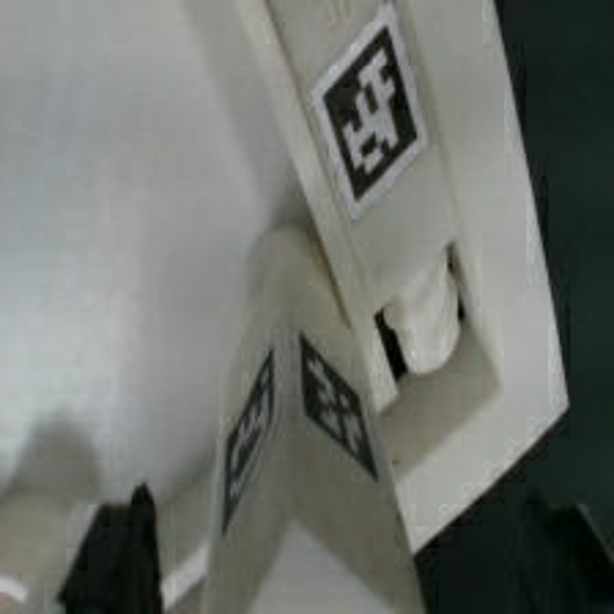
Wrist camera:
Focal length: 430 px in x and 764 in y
Of the leg at column 302, row 412 and the panel at column 111, row 220, which has the smaller depth? Tell me briefly. Answer: I'd say the leg.
Find the depth of point column 64, row 404. Tell me briefly. Answer: 15.6 centimetres or so.
Work out how far point column 352, row 423 is from the camera's viewpoint. Tell me briefly. Answer: 10.2 centimetres or so.
Estimate how far from the lens point column 176, row 404 is. Tell me briefly. Answer: Maybe 16.2 centimetres.
depth from camera for point column 228, row 187
Tell me briefly. Answer: Around 14.5 centimetres.
